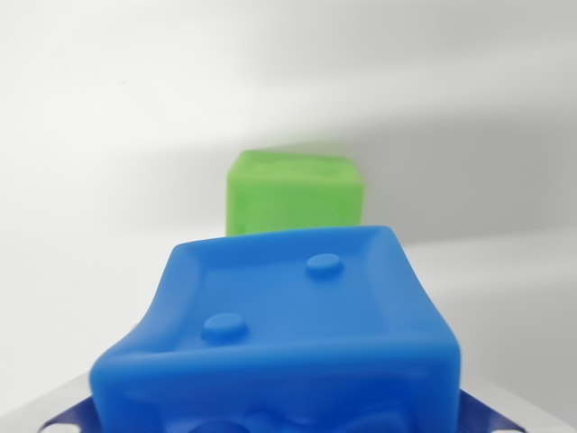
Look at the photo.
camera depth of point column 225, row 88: 21.5 cm
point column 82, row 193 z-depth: 23.1 cm
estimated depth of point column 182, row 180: 22.9 cm
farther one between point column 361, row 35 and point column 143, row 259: point column 143, row 259
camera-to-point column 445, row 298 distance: 24.6 cm
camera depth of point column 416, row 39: 20.8 cm
